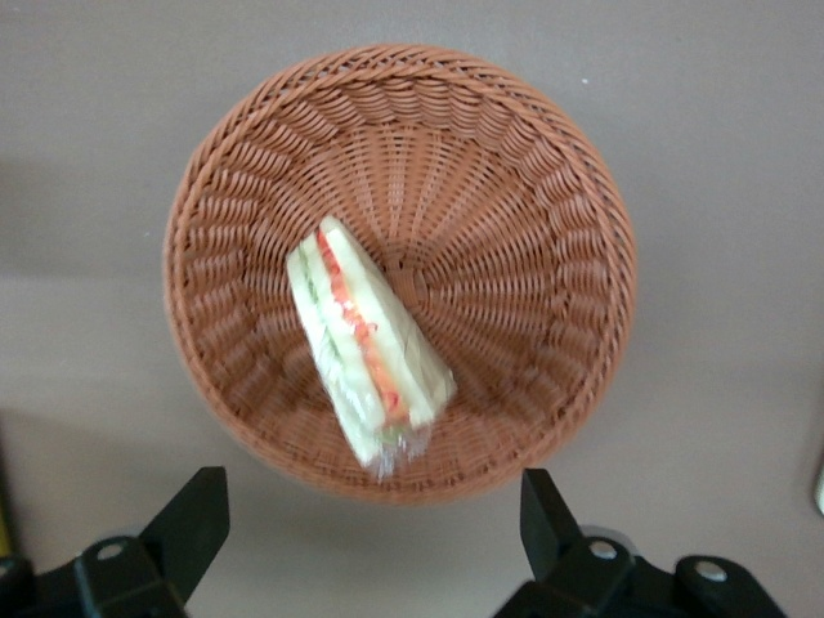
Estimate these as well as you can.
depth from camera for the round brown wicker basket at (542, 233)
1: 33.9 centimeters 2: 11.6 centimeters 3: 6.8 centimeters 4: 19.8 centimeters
1
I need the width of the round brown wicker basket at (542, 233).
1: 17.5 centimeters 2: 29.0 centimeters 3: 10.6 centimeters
2
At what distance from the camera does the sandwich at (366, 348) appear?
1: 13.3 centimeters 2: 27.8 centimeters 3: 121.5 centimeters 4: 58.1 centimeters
2
